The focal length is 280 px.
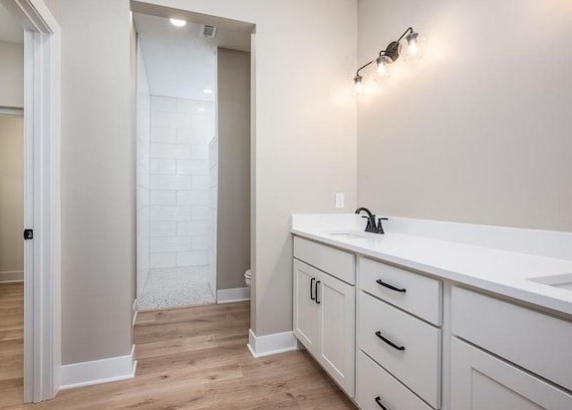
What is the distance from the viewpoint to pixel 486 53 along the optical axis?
4.34 ft

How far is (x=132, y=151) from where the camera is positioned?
1.90 m

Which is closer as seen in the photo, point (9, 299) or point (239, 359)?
point (239, 359)

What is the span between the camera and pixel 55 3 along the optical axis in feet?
4.91

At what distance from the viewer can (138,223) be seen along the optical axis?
2764 millimetres

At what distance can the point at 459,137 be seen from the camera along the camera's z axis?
145 cm

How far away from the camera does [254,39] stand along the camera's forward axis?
195 centimetres

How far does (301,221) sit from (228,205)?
3.91 ft

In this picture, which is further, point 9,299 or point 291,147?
point 9,299

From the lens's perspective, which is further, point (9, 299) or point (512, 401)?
point (9, 299)

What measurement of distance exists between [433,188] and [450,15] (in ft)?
3.00

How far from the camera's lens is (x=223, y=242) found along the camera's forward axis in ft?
9.80

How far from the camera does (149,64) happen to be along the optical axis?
10.4 ft

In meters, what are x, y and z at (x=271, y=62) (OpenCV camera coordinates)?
(-0.11, -1.02, 1.97)

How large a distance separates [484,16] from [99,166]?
7.14ft

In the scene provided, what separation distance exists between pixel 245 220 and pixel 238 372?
5.12 ft

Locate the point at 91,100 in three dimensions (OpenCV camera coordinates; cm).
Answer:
(-116, -62, 160)

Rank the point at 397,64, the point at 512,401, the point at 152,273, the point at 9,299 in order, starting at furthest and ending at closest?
the point at 152,273 > the point at 9,299 > the point at 397,64 > the point at 512,401

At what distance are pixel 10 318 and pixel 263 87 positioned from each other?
3.07m

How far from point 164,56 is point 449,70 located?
2.83 m

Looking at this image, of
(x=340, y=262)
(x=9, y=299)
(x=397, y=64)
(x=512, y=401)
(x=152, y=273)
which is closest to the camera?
(x=512, y=401)

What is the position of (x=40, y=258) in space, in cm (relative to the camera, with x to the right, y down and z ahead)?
(-133, 29, 146)

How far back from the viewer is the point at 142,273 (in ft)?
10.4
